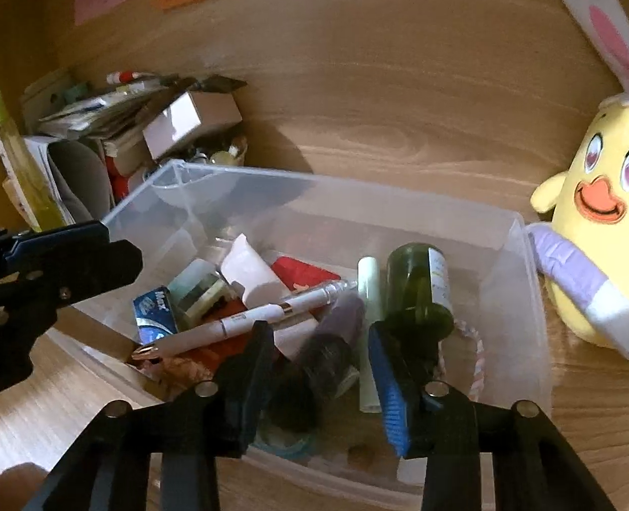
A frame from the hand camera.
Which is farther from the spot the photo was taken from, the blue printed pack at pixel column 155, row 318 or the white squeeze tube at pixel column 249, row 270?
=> the white squeeze tube
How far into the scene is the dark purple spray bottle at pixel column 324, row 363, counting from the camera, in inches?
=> 5.1 in
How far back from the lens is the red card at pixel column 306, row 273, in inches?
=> 8.9 in
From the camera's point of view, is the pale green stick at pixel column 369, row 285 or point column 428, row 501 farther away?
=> the pale green stick at pixel column 369, row 285
